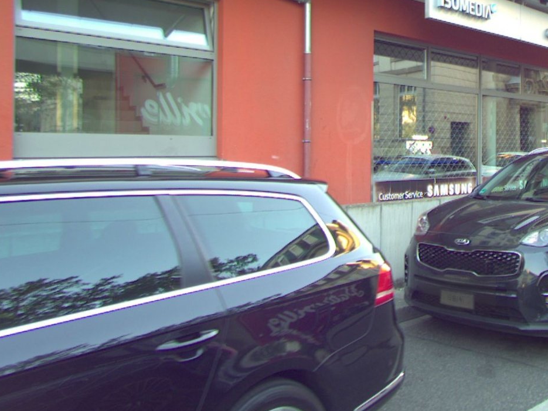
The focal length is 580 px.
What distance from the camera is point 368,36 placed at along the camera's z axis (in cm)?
894

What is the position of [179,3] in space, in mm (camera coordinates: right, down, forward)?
(-1212, -2513, 7498)

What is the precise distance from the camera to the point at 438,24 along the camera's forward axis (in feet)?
32.6

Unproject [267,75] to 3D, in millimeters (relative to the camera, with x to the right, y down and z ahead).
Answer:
(-81, -1722, 7939)

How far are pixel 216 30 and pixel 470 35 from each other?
5421mm

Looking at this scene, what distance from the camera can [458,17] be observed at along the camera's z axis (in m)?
8.38

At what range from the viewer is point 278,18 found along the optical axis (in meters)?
7.97

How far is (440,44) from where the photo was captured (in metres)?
10.2

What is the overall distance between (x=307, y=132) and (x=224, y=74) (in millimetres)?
1459

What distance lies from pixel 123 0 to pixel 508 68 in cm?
1006

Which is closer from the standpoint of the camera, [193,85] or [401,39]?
[193,85]

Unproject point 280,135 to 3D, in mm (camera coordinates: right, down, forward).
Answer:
(97, -948, 8150)

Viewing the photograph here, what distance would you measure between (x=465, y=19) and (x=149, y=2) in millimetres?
4636

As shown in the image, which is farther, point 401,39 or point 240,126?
point 401,39

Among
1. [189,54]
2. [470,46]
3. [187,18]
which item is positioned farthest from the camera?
[470,46]

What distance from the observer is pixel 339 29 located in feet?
28.3

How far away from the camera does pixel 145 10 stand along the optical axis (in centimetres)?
882

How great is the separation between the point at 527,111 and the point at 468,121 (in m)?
6.17

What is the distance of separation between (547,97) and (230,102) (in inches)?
333

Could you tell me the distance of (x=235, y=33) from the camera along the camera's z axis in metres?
7.58

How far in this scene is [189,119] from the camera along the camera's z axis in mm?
8194

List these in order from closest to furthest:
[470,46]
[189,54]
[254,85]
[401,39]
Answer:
[189,54]
[254,85]
[401,39]
[470,46]

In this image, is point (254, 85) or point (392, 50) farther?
point (392, 50)
